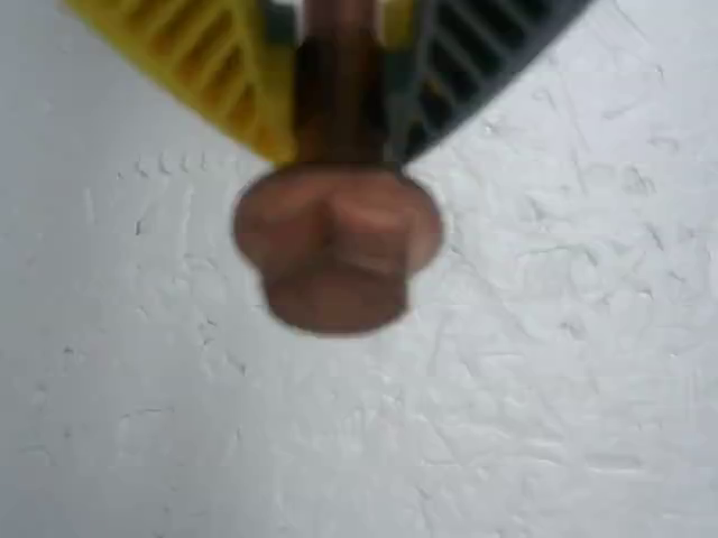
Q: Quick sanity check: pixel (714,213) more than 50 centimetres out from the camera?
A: No
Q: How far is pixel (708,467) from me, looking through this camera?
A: Depth: 23.8 centimetres.
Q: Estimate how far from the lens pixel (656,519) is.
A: Around 24.2 centimetres.
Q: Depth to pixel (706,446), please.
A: About 23.6 centimetres from the camera.
